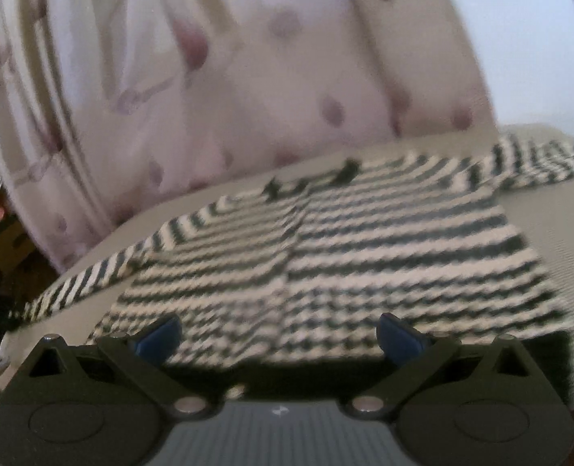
Work out how far pixel (x=263, y=41) is from the camera's viewpoint. A rough figure will do.
Answer: Approximately 586 mm
From where this photo was taken, how far away is pixel (x=207, y=7)? A rough figure will do.
Answer: Approximately 534 mm
Distance of pixel (x=309, y=316) from the lens? A rough figure will do.
Answer: Approximately 228 mm
How far back from the lens is pixel (x=94, y=36)? A rough figure will do.
Answer: Approximately 612 mm
Please tell me the depth of pixel (x=438, y=315) as seen from the camera. A rough figure will do.
Answer: Approximately 190 mm
In the actual world, pixel (x=207, y=7) is how far from pixel (x=438, y=315)? A rough figure will do.
Answer: Approximately 723 mm
What is the depth value of pixel (x=183, y=240)? A rough figure will do.
Answer: Approximately 477 mm
Quick check: how far is pixel (x=94, y=36) from pixel (x=309, y=316)? A rough figure will do.
Answer: Approximately 943 mm
